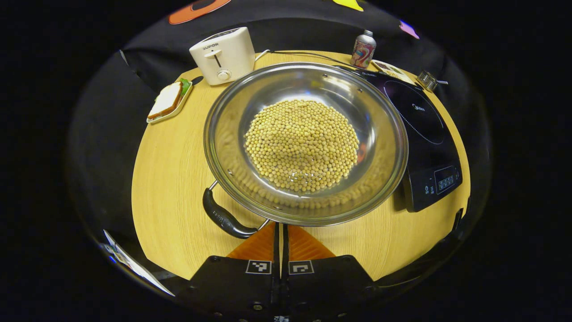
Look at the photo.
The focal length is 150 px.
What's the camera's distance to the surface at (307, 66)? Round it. 17 centimeters
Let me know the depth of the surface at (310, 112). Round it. 21 centimeters
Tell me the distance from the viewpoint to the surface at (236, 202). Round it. 18 centimeters
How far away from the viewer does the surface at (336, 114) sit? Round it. 20 centimeters
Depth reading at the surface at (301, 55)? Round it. 32 centimeters
